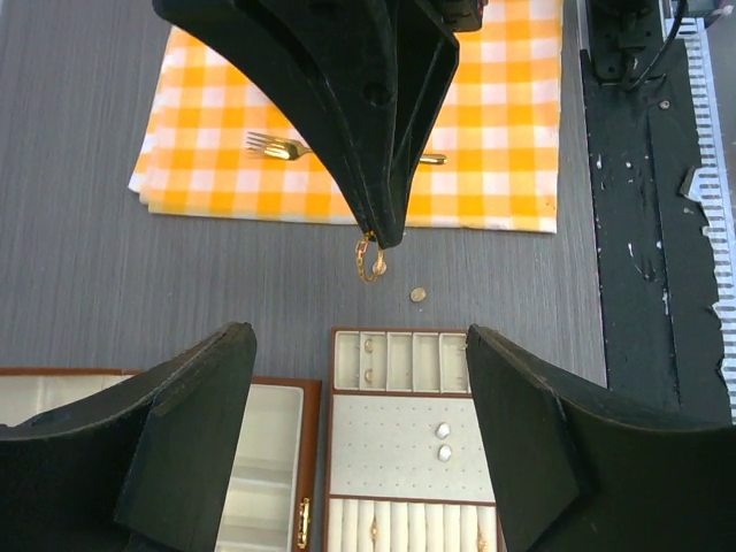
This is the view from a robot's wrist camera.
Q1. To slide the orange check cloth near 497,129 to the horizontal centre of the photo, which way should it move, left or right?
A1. Left.

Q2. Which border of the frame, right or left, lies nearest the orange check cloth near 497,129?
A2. Right.

